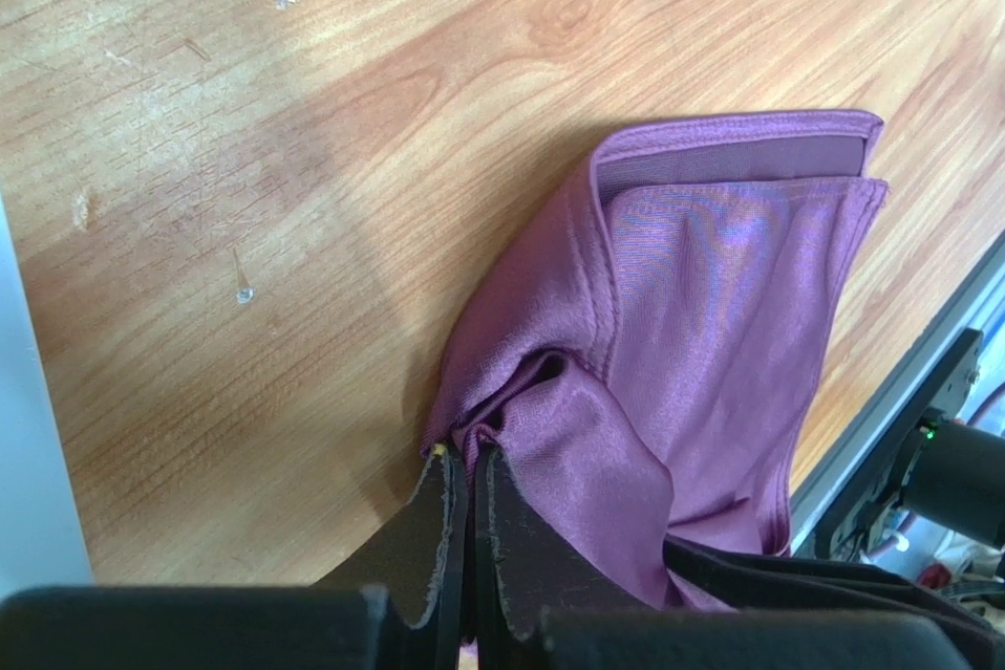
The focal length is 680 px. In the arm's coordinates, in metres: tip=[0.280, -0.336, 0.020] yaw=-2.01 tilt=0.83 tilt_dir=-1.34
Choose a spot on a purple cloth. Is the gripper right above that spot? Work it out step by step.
Purple cloth: at (636, 351)
Spot straight below the gripper: (442, 444)
Error right in the image ≈ 0.062 m
Error up in the image ≈ 0.008 m
Image right, in the arm's axes = (cos(yaw), sin(yaw)) = (cos(-2.01), sin(-2.01)) = (-0.425, -0.905)
Image up, in the arm's axes = (-sin(yaw), cos(yaw)) = (0.905, -0.425)
Move = error right · image right + error up · image up = 0.062 · (-0.425, -0.905) + 0.008 · (0.905, -0.425) = (-0.019, -0.060) m
Target = tip + move = (0.280, -0.336) + (-0.019, -0.060) = (0.261, -0.396) m
Distance to move = √((-0.019)² + (-0.060)²) = 0.063 m
Lined up (within 0.02 m)? 0.063 ≥ 0.02, so no
